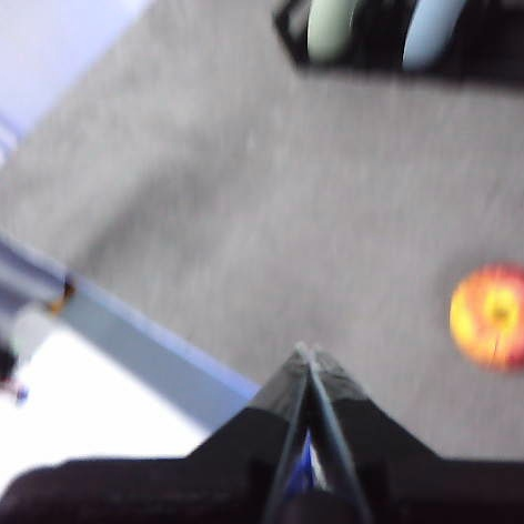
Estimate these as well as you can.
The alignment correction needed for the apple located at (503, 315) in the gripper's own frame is 12.5 cm right and 7.5 cm down.
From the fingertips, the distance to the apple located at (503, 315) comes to 22.7 cm.
